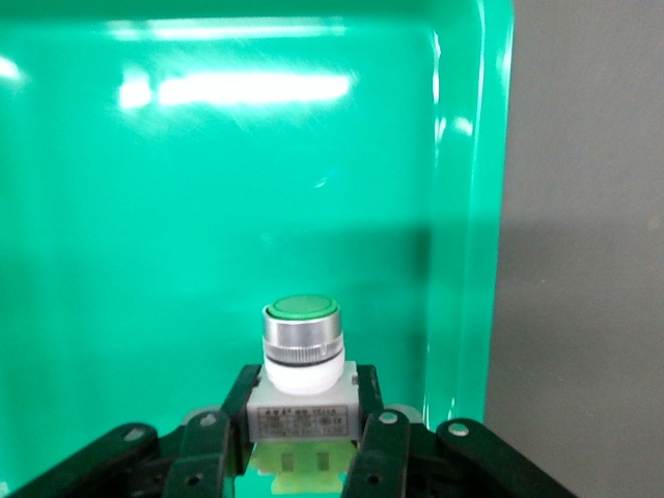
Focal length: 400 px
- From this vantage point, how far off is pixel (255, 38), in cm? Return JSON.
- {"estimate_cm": 19.0}
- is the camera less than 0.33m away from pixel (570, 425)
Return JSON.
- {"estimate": true}
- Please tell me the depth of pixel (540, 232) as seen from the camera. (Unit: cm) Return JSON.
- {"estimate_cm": 20.9}
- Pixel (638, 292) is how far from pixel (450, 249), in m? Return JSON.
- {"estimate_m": 0.113}
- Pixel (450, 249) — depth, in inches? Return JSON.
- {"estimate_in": 7.6}
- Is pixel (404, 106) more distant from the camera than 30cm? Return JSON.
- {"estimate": false}
